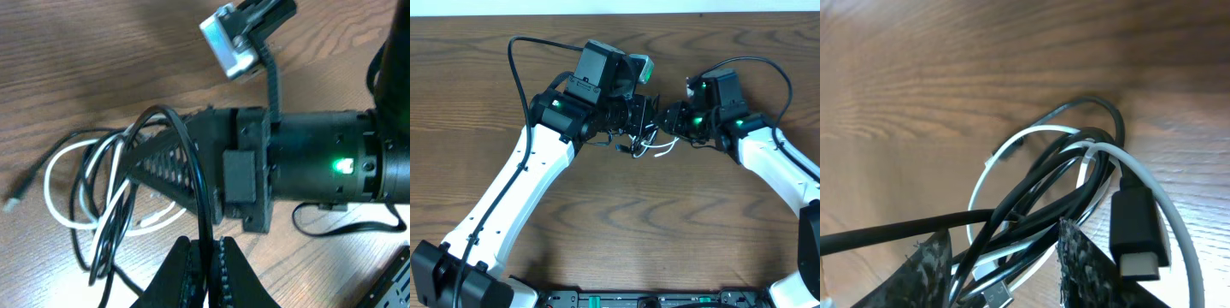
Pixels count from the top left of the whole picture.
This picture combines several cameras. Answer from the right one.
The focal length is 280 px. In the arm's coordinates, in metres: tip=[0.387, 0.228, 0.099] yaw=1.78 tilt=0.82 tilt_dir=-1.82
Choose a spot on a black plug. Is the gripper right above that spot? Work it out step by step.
Black plug: at (1138, 224)
Where the gripper would land: (1062, 224)
Gap right in the image: about 0.038 m
Gap up in the image: about 0.014 m
Image right, in the arm's axes = (cos(yaw), sin(yaw)) = (cos(1.78), sin(1.78)) = (-0.208, 0.978)
Image up, in the arm's axes = (-sin(yaw), cos(yaw)) = (-0.978, -0.208)
Move = gap right * image right + gap up * image up = 0.038 * (-0.208, 0.978) + 0.014 * (-0.978, -0.208) = (-0.022, 0.034) m
Target = tip + move = (0.387, 0.228) + (-0.022, 0.034) = (0.365, 0.262) m
Distance to move = sqrt((-0.022)^2 + 0.034^2) = 0.040 m
Lined up (within 0.02 m)? 0.040 >= 0.02, so no
